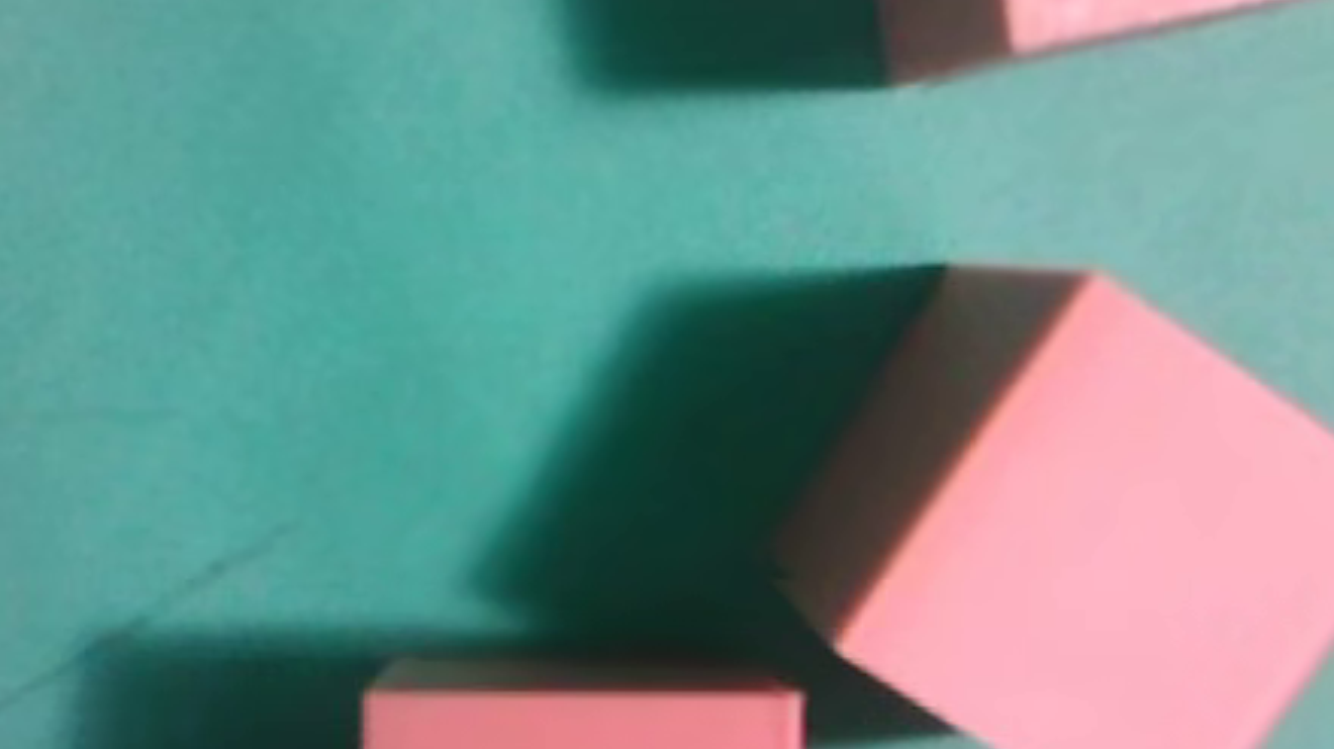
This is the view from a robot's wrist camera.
Q1. Not the length, the width: how wide is the cube at pixel 1071,532? Reply in plain English.
A1. Just about 3.9 centimetres.

Q2. Estimate the camera's range to the cube at pixel 1071,532. Reply in plain English.
A2. Approximately 9.9 centimetres.

